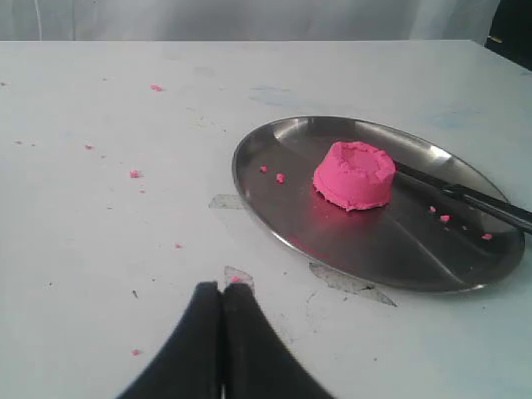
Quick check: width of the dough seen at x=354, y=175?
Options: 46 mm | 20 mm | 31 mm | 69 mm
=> 69 mm
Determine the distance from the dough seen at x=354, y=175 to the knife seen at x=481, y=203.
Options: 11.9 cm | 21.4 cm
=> 11.9 cm
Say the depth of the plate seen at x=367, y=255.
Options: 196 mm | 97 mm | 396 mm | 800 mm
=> 396 mm
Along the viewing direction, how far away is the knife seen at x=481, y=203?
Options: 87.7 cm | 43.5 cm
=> 43.5 cm
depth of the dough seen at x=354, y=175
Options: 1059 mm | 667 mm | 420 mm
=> 420 mm
